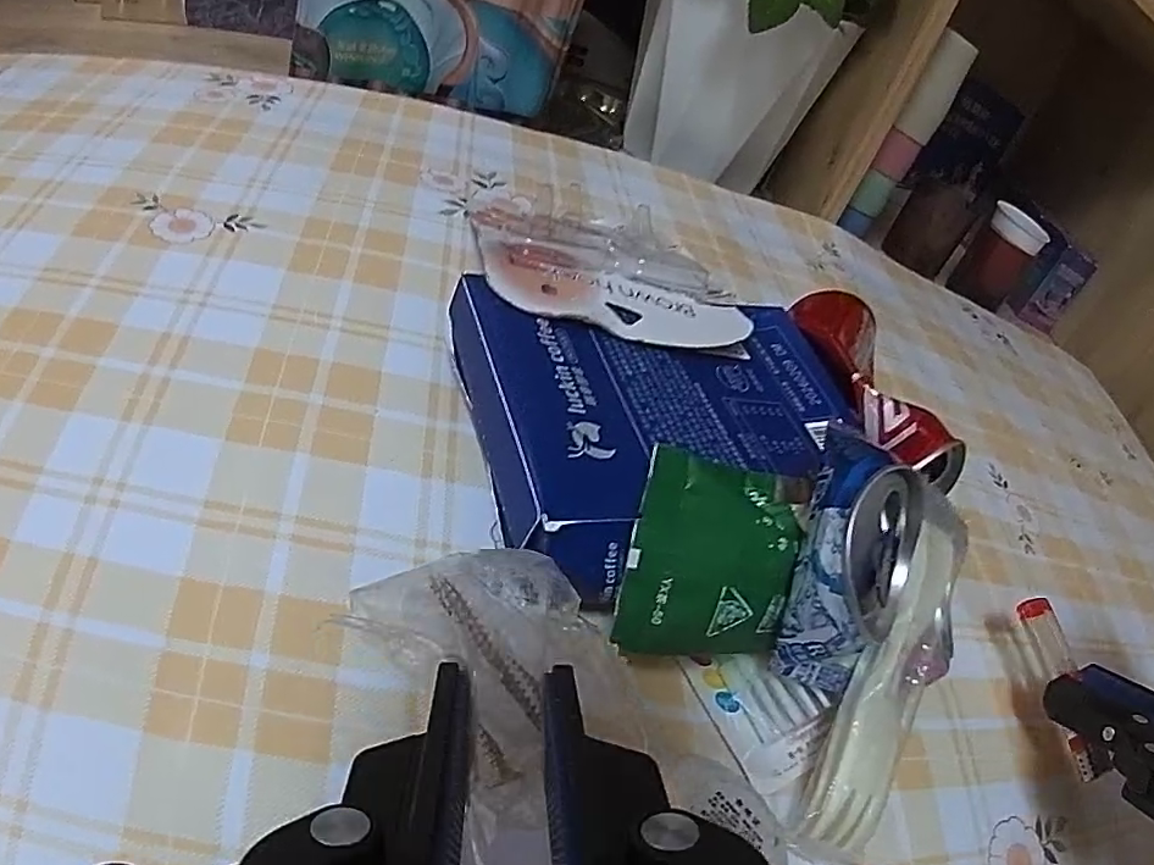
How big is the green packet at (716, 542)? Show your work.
Real size ≈ 5.2 cm
Edge pixels: (689, 653), (735, 468)
Size in pixels = √((735 - 689)² + (653 - 468)²) = 191 px
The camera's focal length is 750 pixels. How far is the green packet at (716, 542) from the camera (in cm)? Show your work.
Depth = focal length · real size / size in pixels = 750 · 5.2 / 191 = 20.4 cm
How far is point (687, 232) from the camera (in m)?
0.44
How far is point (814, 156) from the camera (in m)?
0.54
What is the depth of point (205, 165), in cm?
34.5
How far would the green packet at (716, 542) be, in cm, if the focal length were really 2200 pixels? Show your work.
Depth = focal length · real size / size in pixels = 2200 · 5.2 / 191 = 59.9 cm
